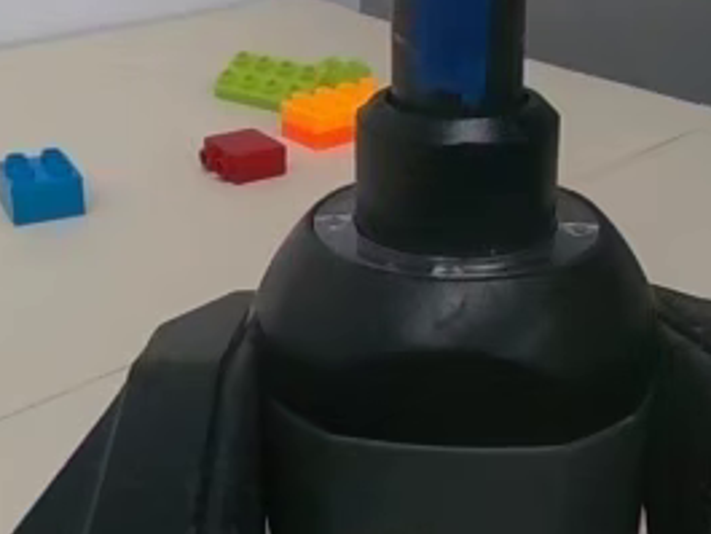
**Question:** Which of the point at [170, 183] and the point at [535, 342] is at the front, depth-wise?
**Answer:** the point at [535, 342]

**Question:** Is the point at [621, 122] more than 0.5m from where the picture was taken? Yes or no?
**Answer:** yes

**Question:** Camera-to-point at [97, 470] range?
**Answer:** 0.071m

**Question:** How far away does the point at [647, 299] sit from the point where this was shot?
**Answer:** 0.086m

